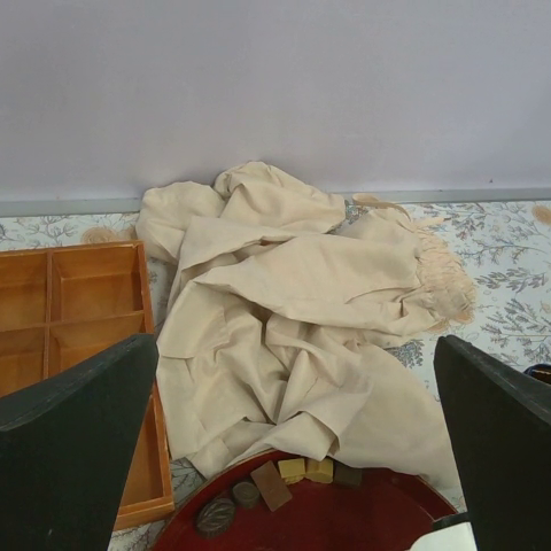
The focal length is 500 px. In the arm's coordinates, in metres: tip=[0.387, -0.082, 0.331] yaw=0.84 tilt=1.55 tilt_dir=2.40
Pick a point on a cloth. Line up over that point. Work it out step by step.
Cloth: at (295, 297)
Where the gripper would land: (230, 548)
Error right in the image ≈ 0.041 m
Error up in the image ≈ 0.212 m
Image right, in the arm's axes = (cos(yaw), sin(yaw)) = (cos(0.84), sin(0.84)) = (0.667, 0.745)
Image up, in the arm's axes = (-sin(yaw), cos(yaw)) = (-0.745, 0.667)
Move = error right × image right + error up × image up = 0.041 × (0.667, 0.745) + 0.212 × (-0.745, 0.667) = (-0.131, 0.172) m
New position = tip + move = (0.387, -0.082) + (-0.131, 0.172) = (0.256, 0.090) m
Length of the move = √((-0.131)² + 0.172²) = 0.216 m
Lined up before moving (within 0.02 m)? 0.216 ≥ 0.02, so no
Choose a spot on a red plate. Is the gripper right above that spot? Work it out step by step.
Red plate: at (377, 517)
Where the gripper would land: (230, 548)
Error right in the image ≈ 0.123 m
Error up in the image ≈ 0.029 m
Image right, in the arm's axes = (cos(yaw), sin(yaw)) = (cos(0.84), sin(0.84)) = (0.667, 0.745)
Image up, in the arm's axes = (-sin(yaw), cos(yaw)) = (-0.745, 0.667)
Move = error right × image right + error up × image up = 0.123 × (0.667, 0.745) + 0.029 × (-0.745, 0.667) = (0.060, 0.111) m
New position = tip + move = (0.387, -0.082) + (0.060, 0.111) = (0.447, 0.029) m
Length of the move = √(0.060² + 0.111²) = 0.126 m
Lined up (within 0.02 m)? 0.126 ≥ 0.02, so no
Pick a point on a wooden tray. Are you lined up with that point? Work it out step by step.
Wooden tray: at (8, 315)
Where the gripper would land: (230, 548)
Error right in the image ≈ -0.232 m
Error up in the image ≈ 0.195 m
Image right, in the arm's axes = (cos(yaw), sin(yaw)) = (cos(0.84), sin(0.84)) = (0.667, 0.745)
Image up, in the arm's axes = (-sin(yaw), cos(yaw)) = (-0.745, 0.667)
Move = error right × image right + error up × image up = -0.232 × (0.667, 0.745) + 0.195 × (-0.745, 0.667) = (-0.300, -0.043) m
New position = tip + move = (0.387, -0.082) + (-0.300, -0.043) = (0.087, -0.125) m
Length of the move = √((-0.300)² + (-0.043)²) = 0.303 m
Lined up (within 0.02 m)? 0.303 ≥ 0.02, so no
